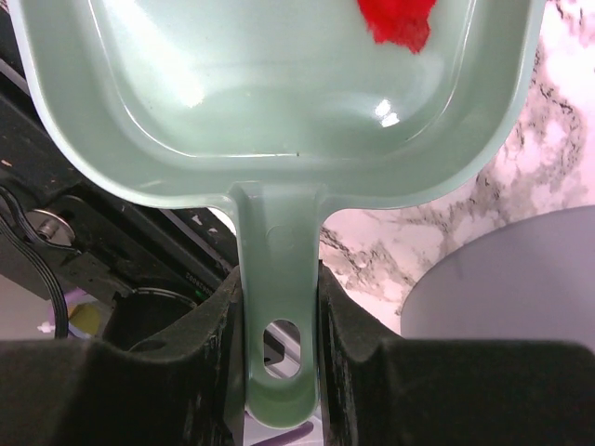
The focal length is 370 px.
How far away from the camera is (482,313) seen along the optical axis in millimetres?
178

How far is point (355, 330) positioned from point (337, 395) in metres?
0.02

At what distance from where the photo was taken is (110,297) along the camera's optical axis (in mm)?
236

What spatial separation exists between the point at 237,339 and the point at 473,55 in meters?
0.12

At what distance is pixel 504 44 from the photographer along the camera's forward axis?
0.10 meters

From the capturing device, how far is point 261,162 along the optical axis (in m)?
0.13

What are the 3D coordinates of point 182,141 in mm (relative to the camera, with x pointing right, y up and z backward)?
(-43, 30, -133)

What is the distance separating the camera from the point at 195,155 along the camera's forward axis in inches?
5.27

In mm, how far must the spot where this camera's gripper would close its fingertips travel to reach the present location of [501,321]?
105

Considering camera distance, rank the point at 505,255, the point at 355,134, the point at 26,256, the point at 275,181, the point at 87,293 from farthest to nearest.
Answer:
the point at 87,293, the point at 26,256, the point at 505,255, the point at 355,134, the point at 275,181

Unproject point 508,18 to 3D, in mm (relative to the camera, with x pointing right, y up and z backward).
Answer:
(59, 59, -102)

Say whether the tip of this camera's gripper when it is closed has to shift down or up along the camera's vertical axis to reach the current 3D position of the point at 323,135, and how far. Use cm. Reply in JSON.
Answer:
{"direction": "up", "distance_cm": 5.3}

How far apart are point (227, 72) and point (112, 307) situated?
16.7 centimetres

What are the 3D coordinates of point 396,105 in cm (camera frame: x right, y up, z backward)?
(3.6, 4.4, -13.5)

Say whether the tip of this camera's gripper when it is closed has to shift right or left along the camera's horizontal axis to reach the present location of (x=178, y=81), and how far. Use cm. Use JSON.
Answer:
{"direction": "left", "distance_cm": 3.7}

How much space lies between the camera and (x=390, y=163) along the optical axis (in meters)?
0.13

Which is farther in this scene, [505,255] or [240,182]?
[505,255]

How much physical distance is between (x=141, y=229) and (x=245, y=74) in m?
0.13

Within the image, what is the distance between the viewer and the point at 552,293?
0.533 ft

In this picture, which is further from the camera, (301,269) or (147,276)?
(147,276)

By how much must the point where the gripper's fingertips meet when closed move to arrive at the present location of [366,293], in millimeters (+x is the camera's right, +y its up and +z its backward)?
(50, -26, -93)

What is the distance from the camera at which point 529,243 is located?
0.602 feet

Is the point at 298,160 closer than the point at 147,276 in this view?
Yes

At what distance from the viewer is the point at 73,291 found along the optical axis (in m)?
0.25

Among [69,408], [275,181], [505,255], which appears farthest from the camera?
[505,255]

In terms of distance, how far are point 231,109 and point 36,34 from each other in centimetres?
5.9
